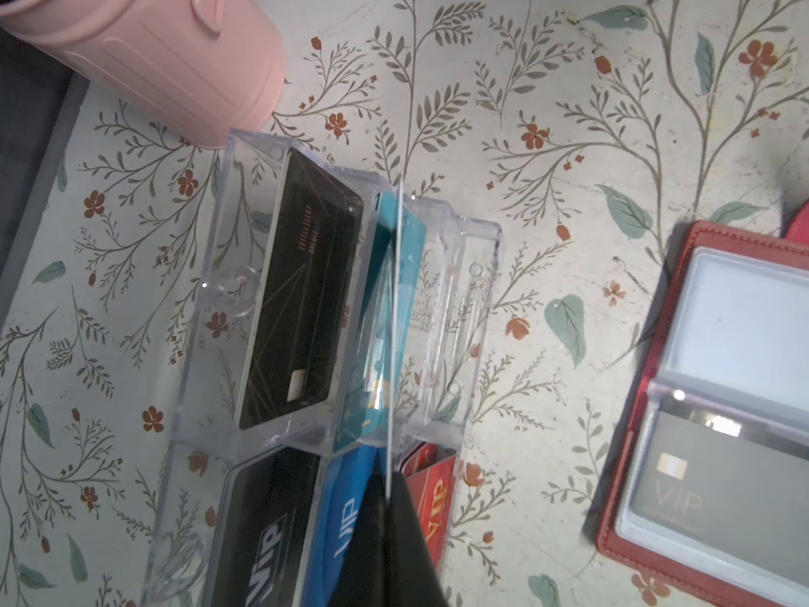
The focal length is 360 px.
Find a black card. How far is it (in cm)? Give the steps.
Position in the image: (757, 500)
Edges: (736, 558), (777, 438)
Size in the image = √((777 - 736)² + (558 - 438)²) = 127 px
Real size ≈ 5.4 cm
Depth = focal length · real size / size in the image = 360 · 5.4 / 127 = 15.3 cm
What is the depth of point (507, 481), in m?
0.188
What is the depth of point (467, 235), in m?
0.198
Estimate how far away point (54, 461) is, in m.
0.249
